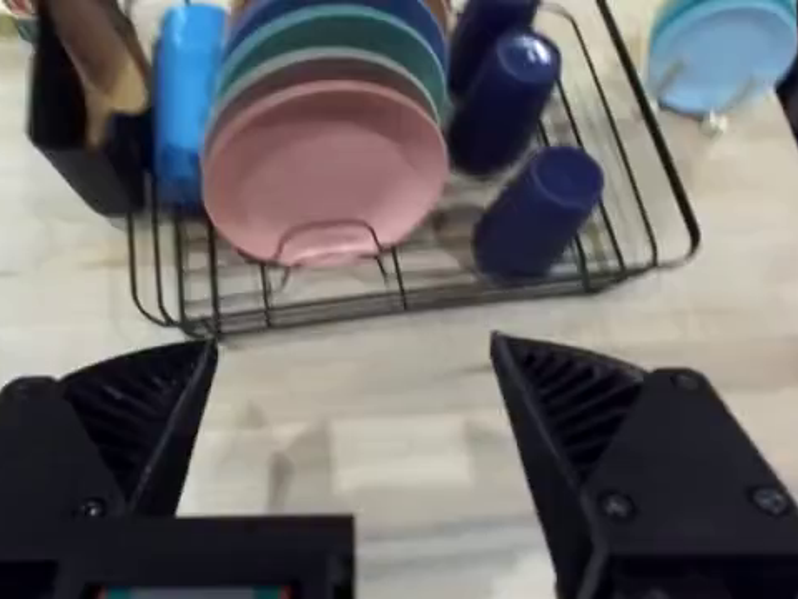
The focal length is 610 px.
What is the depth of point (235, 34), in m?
0.42
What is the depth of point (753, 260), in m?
0.55
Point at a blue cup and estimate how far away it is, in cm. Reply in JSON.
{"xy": [527, 227], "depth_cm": 43.8}
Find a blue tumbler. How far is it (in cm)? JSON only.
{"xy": [476, 42], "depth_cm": 51.3}
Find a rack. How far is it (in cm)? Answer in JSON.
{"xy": [210, 292], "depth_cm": 49.5}
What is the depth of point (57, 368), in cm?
46.5
